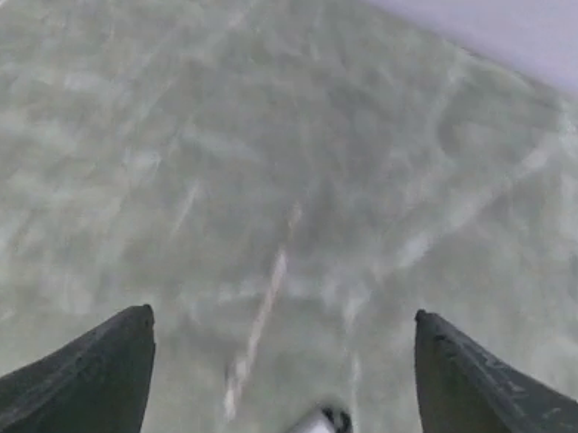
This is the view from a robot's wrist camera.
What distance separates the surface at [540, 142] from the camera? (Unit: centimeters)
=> The camera is 35.8 centimeters from the surface at [540, 142].
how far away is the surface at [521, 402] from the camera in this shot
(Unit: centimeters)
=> Maybe 8.8 centimeters.
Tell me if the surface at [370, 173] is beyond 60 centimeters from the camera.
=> no
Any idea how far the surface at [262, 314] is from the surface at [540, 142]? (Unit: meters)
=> roughly 0.186 meters
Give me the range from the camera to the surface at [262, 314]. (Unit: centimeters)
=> 30.5 centimeters from the camera.
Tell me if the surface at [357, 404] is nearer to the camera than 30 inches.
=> yes
